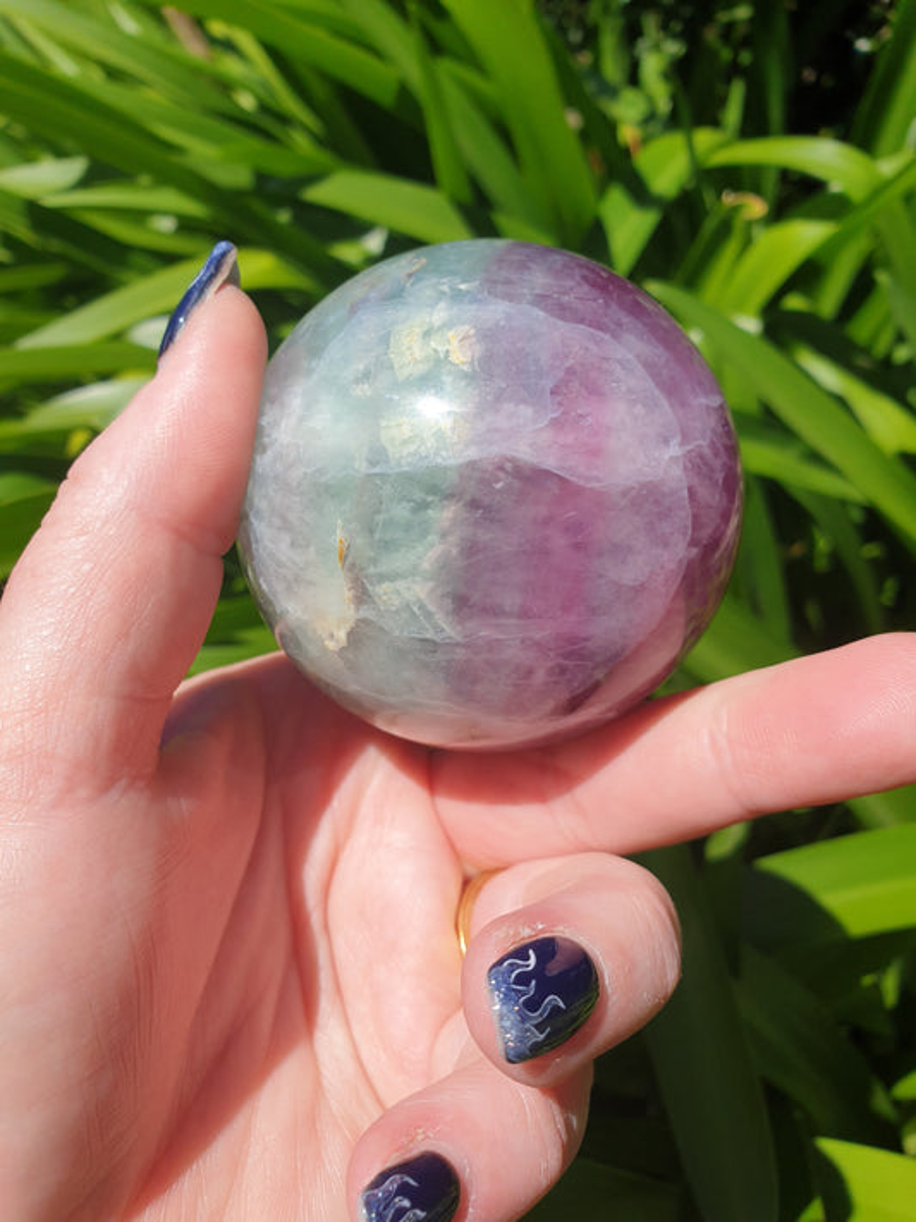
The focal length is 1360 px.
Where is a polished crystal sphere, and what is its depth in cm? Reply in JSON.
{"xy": [490, 494], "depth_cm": 13.3}
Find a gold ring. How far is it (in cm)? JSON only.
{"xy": [470, 906], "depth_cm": 15.9}
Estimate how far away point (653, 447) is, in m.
0.14
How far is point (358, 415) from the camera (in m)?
0.14
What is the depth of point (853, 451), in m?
0.19
